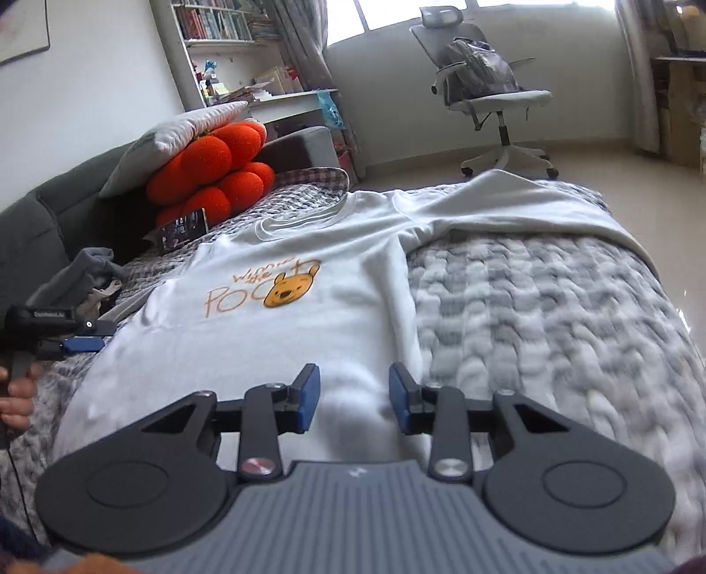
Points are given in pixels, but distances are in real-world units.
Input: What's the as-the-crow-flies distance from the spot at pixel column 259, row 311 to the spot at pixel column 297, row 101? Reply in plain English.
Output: The distance is about 1714 millimeters.
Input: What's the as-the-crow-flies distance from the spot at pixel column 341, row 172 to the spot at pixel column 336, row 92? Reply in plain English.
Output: The distance is about 1534 millimeters.
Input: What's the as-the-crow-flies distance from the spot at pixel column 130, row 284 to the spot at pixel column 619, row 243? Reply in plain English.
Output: The distance is about 845 millimeters.
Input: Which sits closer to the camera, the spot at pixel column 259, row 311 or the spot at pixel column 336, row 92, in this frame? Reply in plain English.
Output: The spot at pixel column 259, row 311 is nearer the lens.
